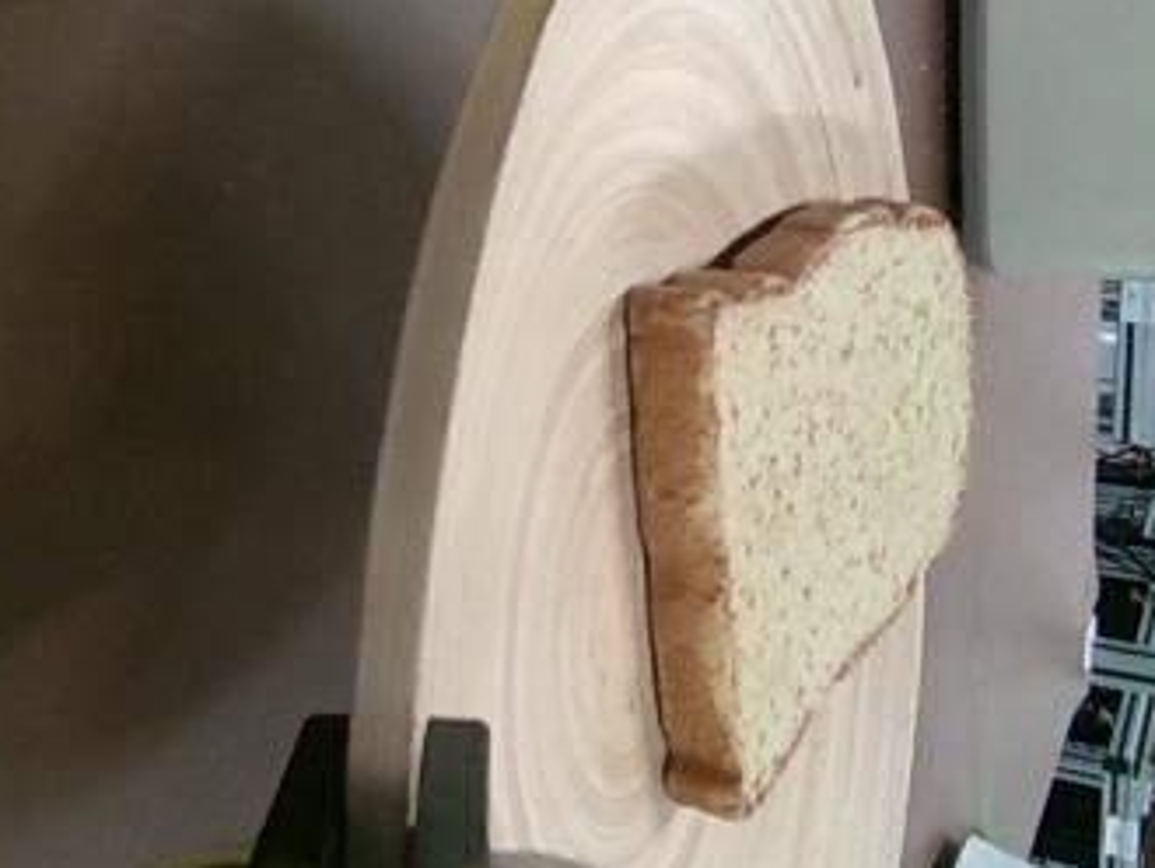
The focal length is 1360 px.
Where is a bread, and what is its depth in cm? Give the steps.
Pixel: (799, 365)
Edge pixels: (791, 212), (819, 705)
Size in the image = √((819 - 791)² + (705 - 212)²) = 494 px
Actual size ≈ 11.1 cm
Distance from the camera = focal length × actual size / size in the image = 1360 × 11.1 / 494 = 30.6 cm
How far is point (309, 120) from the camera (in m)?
0.296
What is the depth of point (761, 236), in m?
0.300
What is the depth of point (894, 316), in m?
0.320
